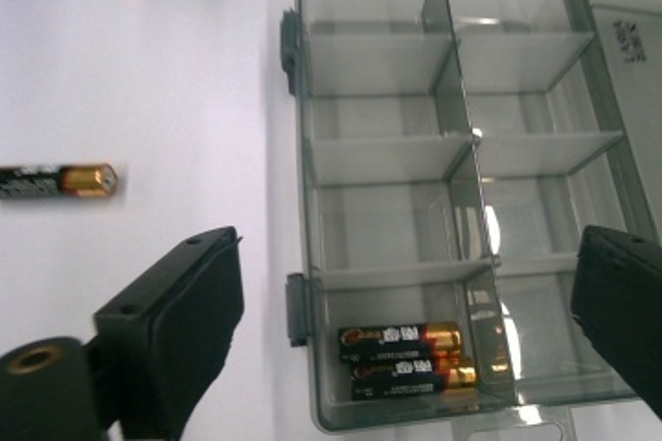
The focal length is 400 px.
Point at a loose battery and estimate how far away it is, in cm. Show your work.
Position in the image: (52, 180)
Edge pixels: (49, 166), (49, 197)
Span in the image = 197 - 166 = 31 px
True span ≈ 1.3 cm
Depth = focal length · true span / span in the image = 400 · 1.3 / 31 = 16.8 cm
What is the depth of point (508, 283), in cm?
17.8
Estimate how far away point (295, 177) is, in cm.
18.7
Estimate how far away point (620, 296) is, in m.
0.08
